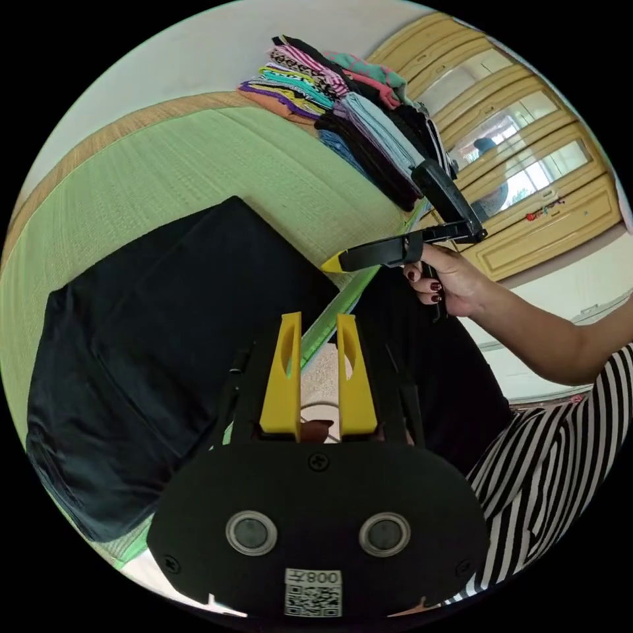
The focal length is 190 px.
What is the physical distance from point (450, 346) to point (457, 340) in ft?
0.06

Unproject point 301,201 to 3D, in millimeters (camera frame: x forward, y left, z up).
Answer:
(306, 37, 229)

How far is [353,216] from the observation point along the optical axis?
360 millimetres

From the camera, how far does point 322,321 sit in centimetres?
24.9

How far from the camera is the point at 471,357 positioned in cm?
22.8

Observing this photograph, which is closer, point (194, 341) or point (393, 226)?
point (194, 341)

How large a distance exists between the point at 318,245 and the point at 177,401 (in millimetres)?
296

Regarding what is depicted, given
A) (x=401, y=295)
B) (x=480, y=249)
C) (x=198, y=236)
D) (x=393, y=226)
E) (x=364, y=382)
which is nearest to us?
(x=364, y=382)

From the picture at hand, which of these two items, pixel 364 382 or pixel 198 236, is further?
pixel 198 236

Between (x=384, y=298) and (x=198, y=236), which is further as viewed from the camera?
(x=384, y=298)

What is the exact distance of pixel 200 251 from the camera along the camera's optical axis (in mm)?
201

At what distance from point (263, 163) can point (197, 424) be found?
0.47 metres

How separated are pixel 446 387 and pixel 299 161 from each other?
1.814ft

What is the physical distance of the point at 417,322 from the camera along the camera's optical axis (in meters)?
0.28

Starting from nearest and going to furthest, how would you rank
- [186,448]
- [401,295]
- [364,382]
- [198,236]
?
1. [364,382]
2. [186,448]
3. [198,236]
4. [401,295]

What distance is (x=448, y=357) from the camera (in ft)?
0.79

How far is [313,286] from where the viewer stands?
0.26 metres

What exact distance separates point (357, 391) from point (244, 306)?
18.1cm

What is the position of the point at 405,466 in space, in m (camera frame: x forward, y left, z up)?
(0.043, -0.026, -0.044)

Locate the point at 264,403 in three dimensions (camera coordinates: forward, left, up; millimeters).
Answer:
(70, 23, -33)

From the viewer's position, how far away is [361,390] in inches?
2.94

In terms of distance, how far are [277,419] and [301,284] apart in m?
0.21

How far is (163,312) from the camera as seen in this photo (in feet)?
0.55
